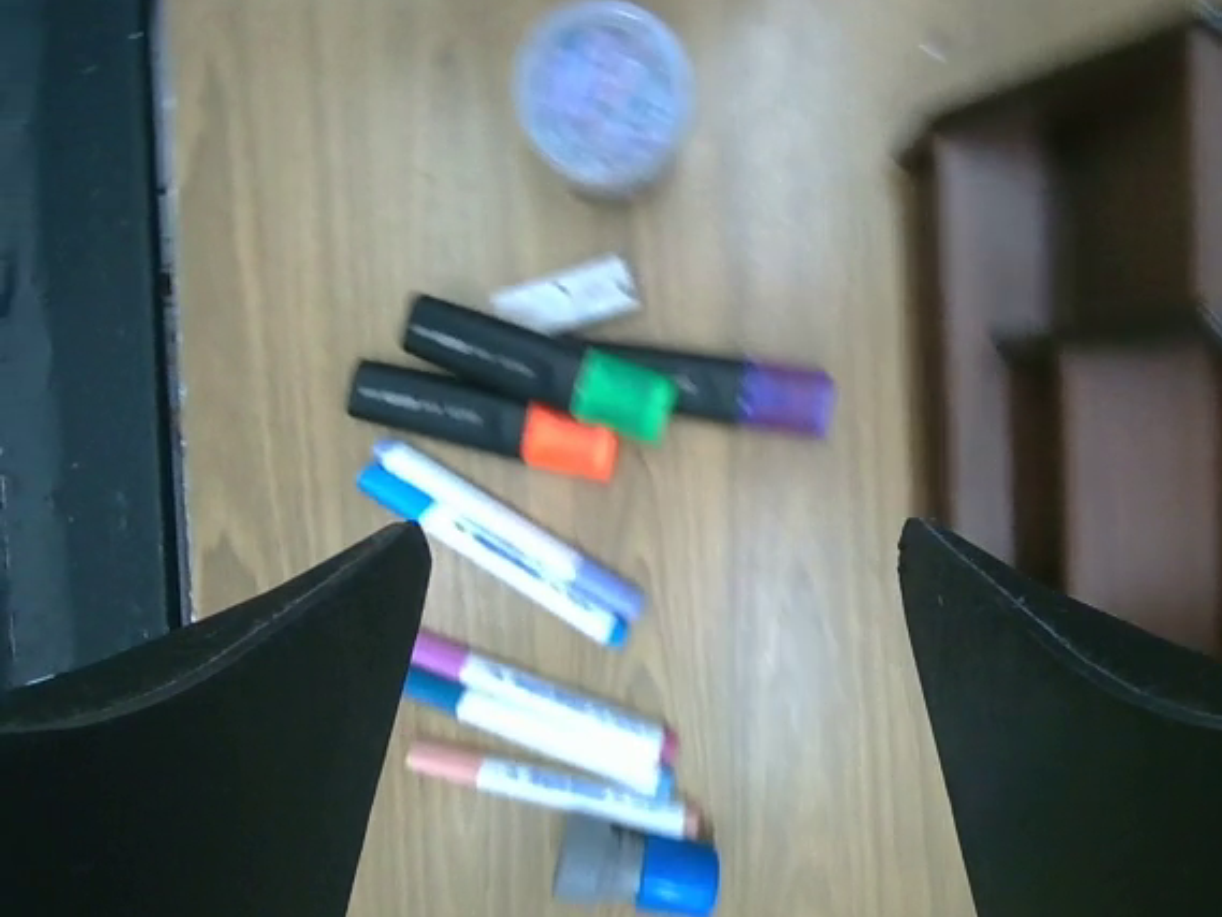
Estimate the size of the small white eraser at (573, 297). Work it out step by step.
Physical span ≈ 5.0 cm
Edge pixels: (506, 318), (631, 280)
Span in pixels = √((631 - 506)² + (318 - 280)²) = 131 px
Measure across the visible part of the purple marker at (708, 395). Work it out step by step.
Physical span ≈ 2.3 cm
Edge pixels: (705, 418), (713, 358)
Span in pixels = √((713 - 705)² + (418 - 358)²) = 61 px
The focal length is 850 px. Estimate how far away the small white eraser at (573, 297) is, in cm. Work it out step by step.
Distance = focal length × physical span / span in pixels = 850 × 5.0 / 131 = 32.4 cm
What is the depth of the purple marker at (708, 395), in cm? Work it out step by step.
Distance = focal length × physical span / span in pixels = 850 × 2.3 / 61 = 32.0 cm
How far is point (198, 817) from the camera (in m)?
0.082
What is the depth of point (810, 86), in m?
0.331
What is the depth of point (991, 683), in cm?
10.5
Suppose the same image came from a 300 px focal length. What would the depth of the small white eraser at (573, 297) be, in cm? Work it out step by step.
Distance = focal length × physical span / span in pixels = 300 × 5.0 / 131 = 11.5 cm
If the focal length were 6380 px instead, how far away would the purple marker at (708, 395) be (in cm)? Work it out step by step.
Distance = focal length × physical span / span in pixels = 6380 × 2.3 / 61 = 240.6 cm
